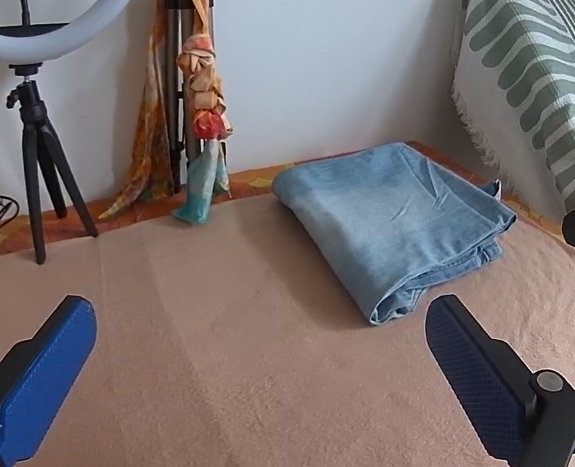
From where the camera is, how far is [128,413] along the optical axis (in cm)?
28.2

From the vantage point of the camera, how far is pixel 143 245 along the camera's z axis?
1.522 feet

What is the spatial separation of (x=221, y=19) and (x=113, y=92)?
184mm

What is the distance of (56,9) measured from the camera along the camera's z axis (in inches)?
14.44

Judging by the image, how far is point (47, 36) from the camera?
31.2cm

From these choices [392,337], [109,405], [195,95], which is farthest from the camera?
[195,95]

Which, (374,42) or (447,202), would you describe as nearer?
(447,202)

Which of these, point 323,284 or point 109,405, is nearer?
point 109,405

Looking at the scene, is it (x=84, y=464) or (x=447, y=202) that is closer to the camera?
(x=84, y=464)

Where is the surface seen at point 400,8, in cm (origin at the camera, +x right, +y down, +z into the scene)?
(21.6, -40.5, 62.0)

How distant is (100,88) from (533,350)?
24.27 inches

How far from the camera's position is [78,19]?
1.058ft

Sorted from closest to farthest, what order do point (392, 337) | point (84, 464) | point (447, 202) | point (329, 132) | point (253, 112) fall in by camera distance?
point (84, 464)
point (392, 337)
point (447, 202)
point (253, 112)
point (329, 132)

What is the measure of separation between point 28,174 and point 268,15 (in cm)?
40.2

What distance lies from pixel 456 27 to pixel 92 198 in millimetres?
775

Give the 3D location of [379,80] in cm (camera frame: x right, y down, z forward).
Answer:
(17.6, -28.2, 68.6)

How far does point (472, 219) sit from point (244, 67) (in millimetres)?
388

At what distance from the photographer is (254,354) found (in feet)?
1.143

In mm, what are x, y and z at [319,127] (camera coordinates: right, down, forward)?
(58, -187, 679)

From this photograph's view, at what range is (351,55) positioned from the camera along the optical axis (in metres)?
0.628

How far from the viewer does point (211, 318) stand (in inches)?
14.95

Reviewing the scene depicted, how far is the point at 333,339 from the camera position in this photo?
37.0 centimetres

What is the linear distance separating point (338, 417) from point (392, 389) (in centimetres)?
5.7
